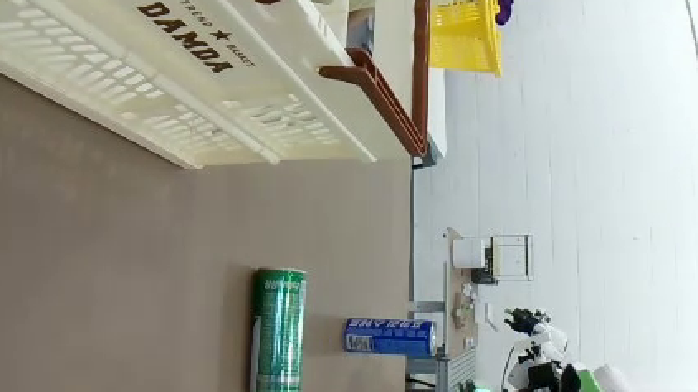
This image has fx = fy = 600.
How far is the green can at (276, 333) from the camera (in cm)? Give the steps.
Actual size ≈ 4.8 cm
Edge pixels: (253, 333), (301, 335)
Size in the image = √((301 - 253)² + (335 - 333)²) = 48 px
Distance = focal length · actual size / size in the image = 600 · 4.8 / 48 = 60.0 cm
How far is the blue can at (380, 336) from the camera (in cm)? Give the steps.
Actual size ≈ 12.9 cm
Edge pixels: (344, 336), (433, 338)
Size in the image = √((433 - 344)² + (338 - 336)²) = 89 px
Distance = focal length · actual size / size in the image = 600 · 12.9 / 89 = 87.0 cm
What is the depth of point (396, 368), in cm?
113.2
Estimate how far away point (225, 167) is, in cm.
55.3
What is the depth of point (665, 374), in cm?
379.6
